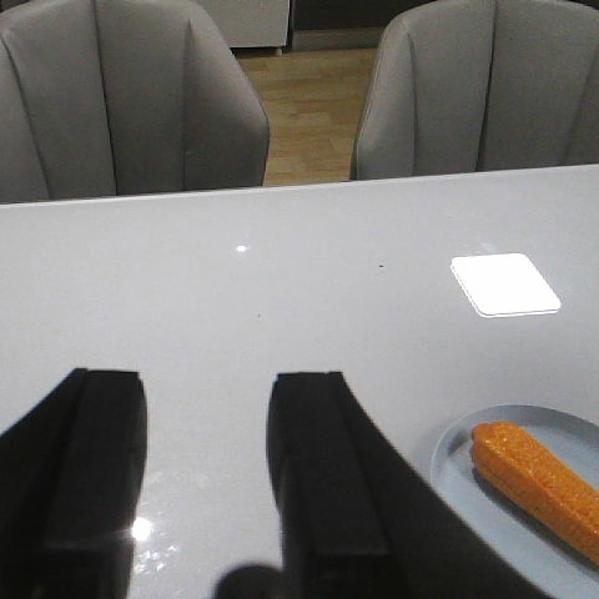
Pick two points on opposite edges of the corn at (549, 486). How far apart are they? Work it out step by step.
Real size ≈ 4.3 cm
Opposite edges: (529, 512), (566, 466)
Apparent size = √((566 - 529)² + (512 - 466)²) = 59 px
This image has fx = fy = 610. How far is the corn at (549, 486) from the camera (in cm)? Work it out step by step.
Distance = focal length · real size / apparent size = 610 · 4.3 / 59 = 44.5 cm
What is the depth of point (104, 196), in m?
1.103
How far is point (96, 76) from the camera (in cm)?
103.3
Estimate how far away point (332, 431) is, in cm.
9.6
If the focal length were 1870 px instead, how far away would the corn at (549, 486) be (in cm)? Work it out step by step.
Distance = focal length · real size / apparent size = 1870 · 4.3 / 59 = 136.3 cm
